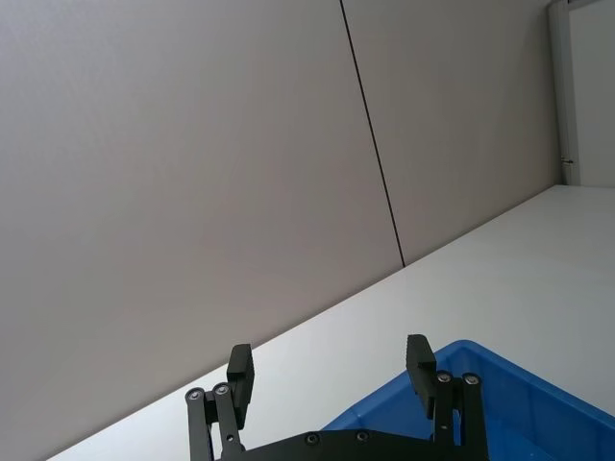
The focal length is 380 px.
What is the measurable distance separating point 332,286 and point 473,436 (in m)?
0.48

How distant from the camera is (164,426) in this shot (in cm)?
45.0

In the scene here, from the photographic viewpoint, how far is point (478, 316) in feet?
1.58

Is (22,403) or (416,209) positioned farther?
(416,209)

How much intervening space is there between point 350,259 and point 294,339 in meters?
0.16

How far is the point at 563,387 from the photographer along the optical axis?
1.155ft

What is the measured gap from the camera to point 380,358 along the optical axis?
46.1 cm

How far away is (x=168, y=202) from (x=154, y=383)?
245 millimetres

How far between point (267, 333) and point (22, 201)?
35.4cm

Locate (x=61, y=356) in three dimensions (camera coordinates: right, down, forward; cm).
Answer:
(-29.7, 15.8, 45.0)

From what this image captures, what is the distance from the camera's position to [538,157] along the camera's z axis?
2.574ft

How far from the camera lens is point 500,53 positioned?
689 millimetres

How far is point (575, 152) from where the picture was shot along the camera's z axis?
754 mm

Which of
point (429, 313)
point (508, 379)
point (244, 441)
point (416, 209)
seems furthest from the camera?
point (416, 209)

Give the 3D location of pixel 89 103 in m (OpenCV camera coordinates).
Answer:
(-0.249, -0.138, 0.425)

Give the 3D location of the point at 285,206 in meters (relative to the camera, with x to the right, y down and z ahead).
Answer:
(-0.034, -0.027, 0.553)

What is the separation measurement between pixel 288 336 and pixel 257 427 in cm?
16.4

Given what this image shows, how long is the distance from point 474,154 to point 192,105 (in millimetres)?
508

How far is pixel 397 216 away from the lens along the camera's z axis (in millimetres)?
647

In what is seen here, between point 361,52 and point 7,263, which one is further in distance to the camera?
point 361,52

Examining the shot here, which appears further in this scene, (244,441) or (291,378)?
(291,378)

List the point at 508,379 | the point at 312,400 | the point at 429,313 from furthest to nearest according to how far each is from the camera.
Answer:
the point at 429,313
the point at 312,400
the point at 508,379

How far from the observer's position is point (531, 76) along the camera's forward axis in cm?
73.5
